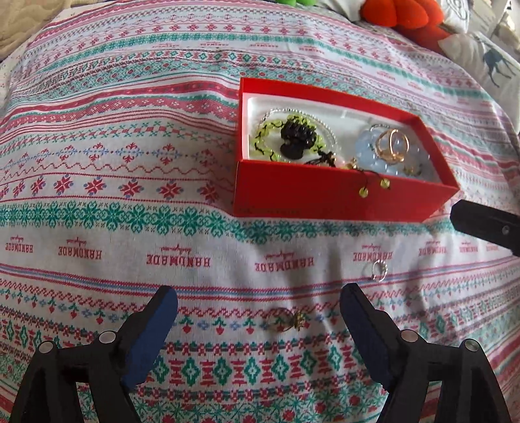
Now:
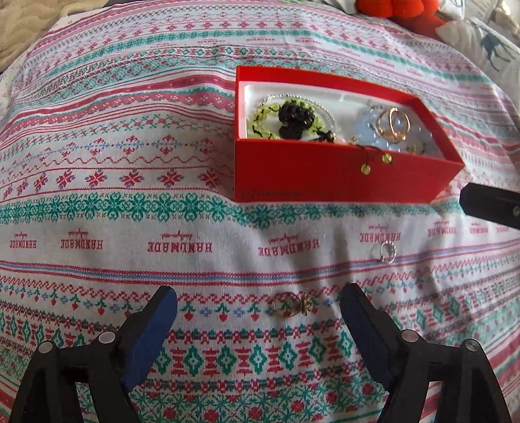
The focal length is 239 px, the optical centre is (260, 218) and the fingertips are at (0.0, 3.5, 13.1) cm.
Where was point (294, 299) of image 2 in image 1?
[288, 314]
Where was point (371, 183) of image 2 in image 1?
[367, 202]
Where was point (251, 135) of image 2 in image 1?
[253, 152]
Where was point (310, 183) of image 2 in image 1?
[308, 203]
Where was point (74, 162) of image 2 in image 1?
[73, 167]
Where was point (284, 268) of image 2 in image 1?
[279, 284]
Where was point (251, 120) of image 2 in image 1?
[254, 136]
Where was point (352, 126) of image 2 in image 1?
[352, 144]
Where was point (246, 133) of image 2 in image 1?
[248, 150]
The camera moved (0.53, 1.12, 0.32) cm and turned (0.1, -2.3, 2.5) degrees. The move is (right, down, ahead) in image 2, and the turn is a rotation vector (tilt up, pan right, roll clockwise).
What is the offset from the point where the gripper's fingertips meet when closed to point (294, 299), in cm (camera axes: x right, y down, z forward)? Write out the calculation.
Same point in image 1: (288, 314)
Lens distortion: too large to triangulate
Depth ≈ 13.8 cm
Right of the camera ≈ 2.1 cm
Down from the camera ≈ 4.9 cm
Offset = (right, down, depth) − fingertips = (2.1, 4.9, 13.8) − (0.0, 3.5, 13.1) = (2.1, 1.4, 0.7) cm
Would the fingertips close on that exact spot? maybe
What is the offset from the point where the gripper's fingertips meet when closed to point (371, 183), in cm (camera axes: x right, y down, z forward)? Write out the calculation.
Same point in image 1: (367, 202)
Lens distortion: too large to triangulate
Depth ≈ 15.3 cm
Right of the camera ≈ 7.8 cm
Down from the camera ≈ -2.5 cm
Offset = (right, down, depth) − fingertips = (7.8, -2.5, 15.3) − (0.0, 3.5, 13.1) = (7.8, -6.0, 2.2) cm
Would the fingertips close on that exact spot? no
